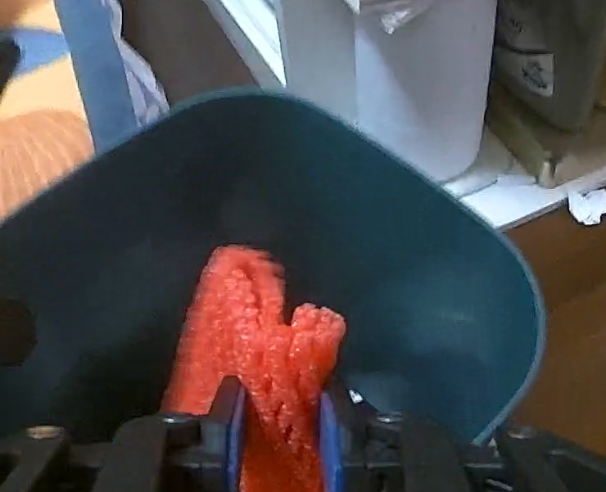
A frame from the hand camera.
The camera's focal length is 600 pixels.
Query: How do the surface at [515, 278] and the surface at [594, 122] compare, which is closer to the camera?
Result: I'd say the surface at [515, 278].
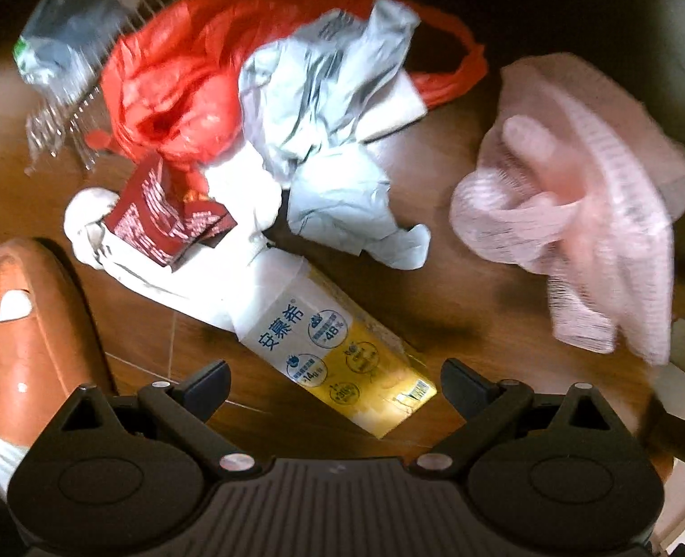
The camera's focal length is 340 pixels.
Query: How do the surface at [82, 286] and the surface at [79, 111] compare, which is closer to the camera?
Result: I'd say the surface at [79, 111].
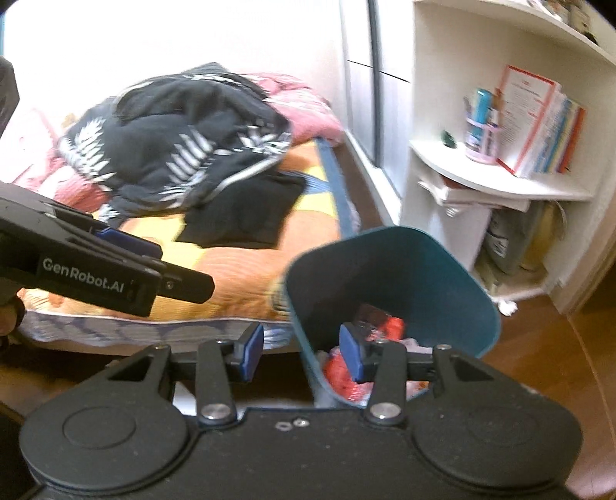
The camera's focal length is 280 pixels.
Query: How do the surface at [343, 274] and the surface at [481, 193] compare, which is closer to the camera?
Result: I'd say the surface at [343, 274].
